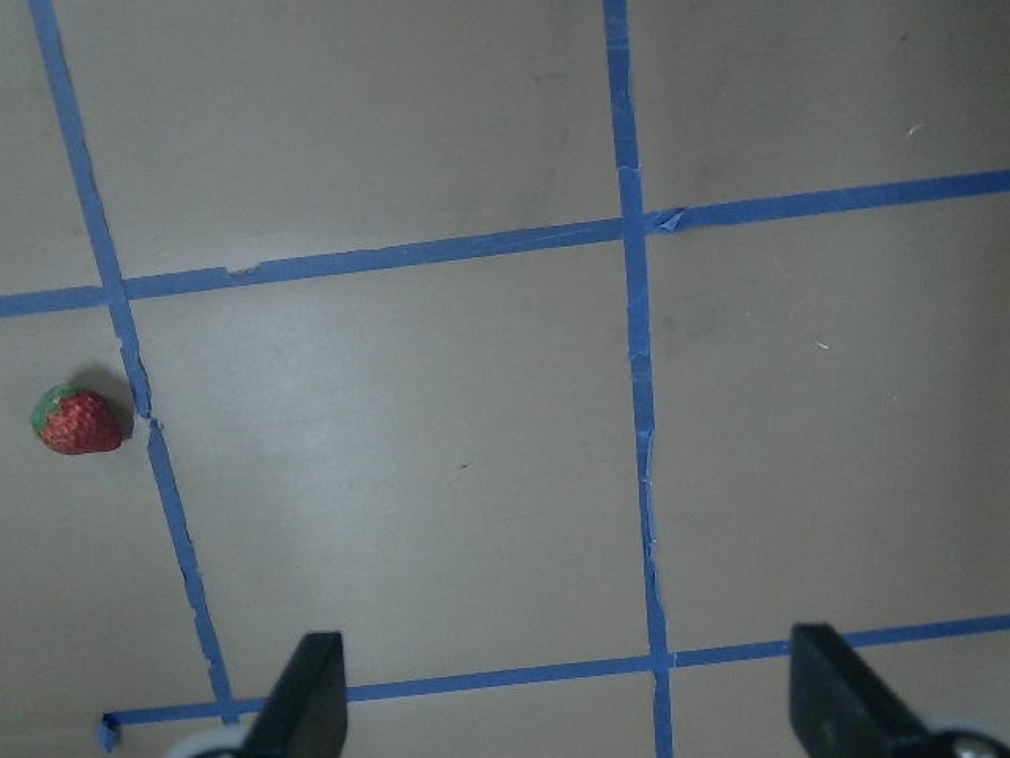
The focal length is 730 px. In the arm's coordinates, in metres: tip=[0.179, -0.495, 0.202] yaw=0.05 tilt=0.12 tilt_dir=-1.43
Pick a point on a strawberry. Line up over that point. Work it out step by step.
Strawberry: at (74, 422)
Spot straight below the gripper: (530, 406)
Gap right in the image ≈ -0.206 m
Gap up in the image ≈ 0.006 m (as if seen from straight overhead; perspective puts the point's pixel below the landing spot)
Image right, in the arm's axes = (cos(yaw), sin(yaw)) = (cos(0.05), sin(0.05)) = (0.999, 0.050)
Image up, in the arm's axes = (-sin(yaw), cos(yaw)) = (-0.050, 0.999)
Move = gap right * image right + gap up * image up = -0.206 * (0.999, 0.050) + 0.006 * (-0.050, 0.999) = (-0.206, -0.004) m
Goal = tip + move = (0.179, -0.495) + (-0.206, -0.004) = (-0.027, -0.499) m
Distance to move = sqrt((-0.206)^2 + (-0.004)^2) = 0.206 m
Lined up before the move (within 0.02 m)? 0.206 >= 0.02, so no
